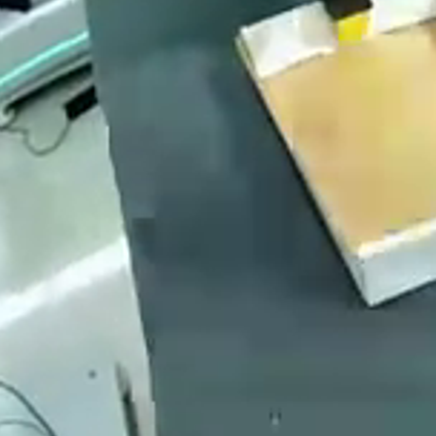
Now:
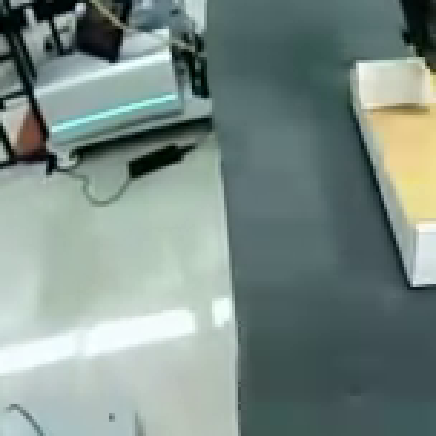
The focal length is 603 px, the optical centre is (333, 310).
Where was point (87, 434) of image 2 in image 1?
[73, 397]
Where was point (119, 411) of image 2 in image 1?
[99, 365]
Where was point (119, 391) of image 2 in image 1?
[96, 333]
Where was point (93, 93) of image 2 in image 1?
[12, 46]
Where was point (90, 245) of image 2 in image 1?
[41, 198]
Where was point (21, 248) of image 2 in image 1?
out of view
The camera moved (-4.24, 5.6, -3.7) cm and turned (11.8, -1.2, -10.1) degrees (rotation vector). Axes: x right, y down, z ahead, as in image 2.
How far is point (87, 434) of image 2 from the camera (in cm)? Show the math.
Same point in image 1: (73, 397)
Lens distortion: too large to triangulate
Estimated depth ≈ 104.2 cm
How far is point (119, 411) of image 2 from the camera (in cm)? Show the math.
Same point in image 1: (99, 365)
Lens distortion: too large to triangulate
Estimated depth ≈ 107.7 cm
